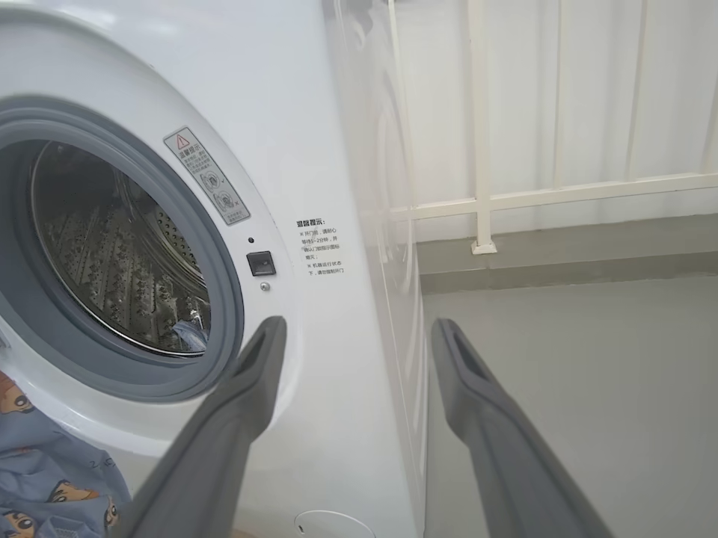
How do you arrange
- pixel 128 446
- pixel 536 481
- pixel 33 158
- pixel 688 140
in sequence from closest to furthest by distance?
pixel 536 481, pixel 33 158, pixel 128 446, pixel 688 140

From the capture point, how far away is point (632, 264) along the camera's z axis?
40.23 inches

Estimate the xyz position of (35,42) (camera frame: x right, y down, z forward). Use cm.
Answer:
(-24.3, -17.1, 26.8)

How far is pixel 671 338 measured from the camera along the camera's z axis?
803 mm

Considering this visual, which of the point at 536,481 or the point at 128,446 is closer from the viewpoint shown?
the point at 536,481

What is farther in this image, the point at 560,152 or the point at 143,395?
the point at 560,152

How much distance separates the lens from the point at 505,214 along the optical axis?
1.267 meters

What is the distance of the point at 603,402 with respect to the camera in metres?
0.678

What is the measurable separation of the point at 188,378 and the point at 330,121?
316 millimetres

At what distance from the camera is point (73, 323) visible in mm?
472

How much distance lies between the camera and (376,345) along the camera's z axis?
311 mm

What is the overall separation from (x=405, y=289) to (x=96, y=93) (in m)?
0.376

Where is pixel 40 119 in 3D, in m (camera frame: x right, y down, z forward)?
(-0.266, -0.126, 0.297)

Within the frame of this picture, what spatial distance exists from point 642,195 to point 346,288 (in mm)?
1260

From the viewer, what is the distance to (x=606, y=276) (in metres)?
1.049

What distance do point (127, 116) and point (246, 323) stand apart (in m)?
0.197

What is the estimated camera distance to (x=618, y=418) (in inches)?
25.27
